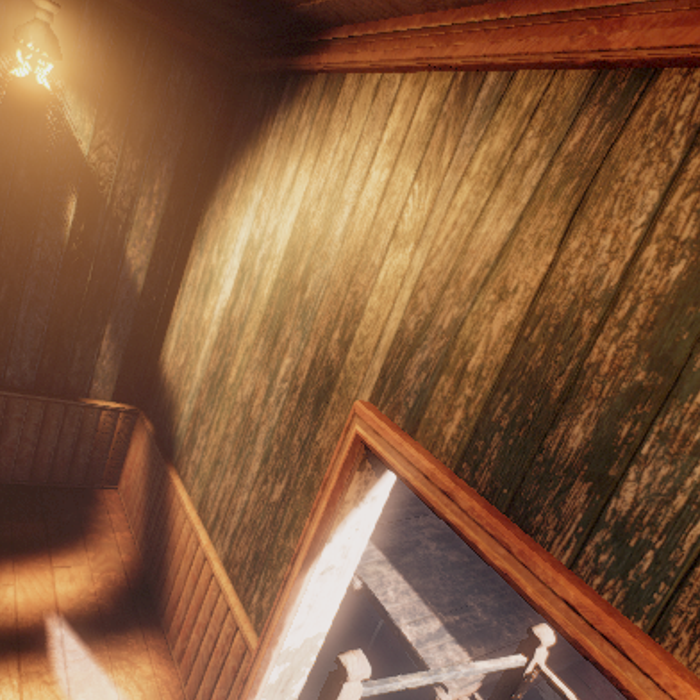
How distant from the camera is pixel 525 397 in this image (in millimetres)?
1876

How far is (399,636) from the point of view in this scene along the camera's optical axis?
6.97 metres

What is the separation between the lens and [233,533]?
3381 mm

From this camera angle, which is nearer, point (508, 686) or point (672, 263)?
point (672, 263)

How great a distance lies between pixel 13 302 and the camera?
177 inches

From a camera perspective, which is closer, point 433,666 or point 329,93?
point 329,93

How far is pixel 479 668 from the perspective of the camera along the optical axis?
11.1 ft

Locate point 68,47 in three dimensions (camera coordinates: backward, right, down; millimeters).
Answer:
(-4179, -1879, -1998)

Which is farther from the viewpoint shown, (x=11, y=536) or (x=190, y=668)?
(x=11, y=536)

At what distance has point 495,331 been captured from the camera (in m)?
2.05

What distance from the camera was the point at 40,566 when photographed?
406cm

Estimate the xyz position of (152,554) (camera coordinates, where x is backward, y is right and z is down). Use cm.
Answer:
(-430, -151, 159)

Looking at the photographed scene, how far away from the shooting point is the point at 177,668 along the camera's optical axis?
355 cm

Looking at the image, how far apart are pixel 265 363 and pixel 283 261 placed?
62cm

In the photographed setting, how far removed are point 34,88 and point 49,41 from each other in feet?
1.37

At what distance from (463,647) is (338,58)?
6434 millimetres

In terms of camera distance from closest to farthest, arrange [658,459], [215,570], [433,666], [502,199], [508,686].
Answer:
[658,459] → [502,199] → [215,570] → [508,686] → [433,666]

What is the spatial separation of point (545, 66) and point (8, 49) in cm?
359

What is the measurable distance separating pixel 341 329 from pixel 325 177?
96 cm

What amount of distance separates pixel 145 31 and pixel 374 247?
9.18 feet

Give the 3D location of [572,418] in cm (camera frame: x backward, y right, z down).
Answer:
(-172, 68, 22)

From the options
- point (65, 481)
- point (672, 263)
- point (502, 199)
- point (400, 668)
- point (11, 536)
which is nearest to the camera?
point (672, 263)

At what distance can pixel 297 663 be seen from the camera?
9.11ft
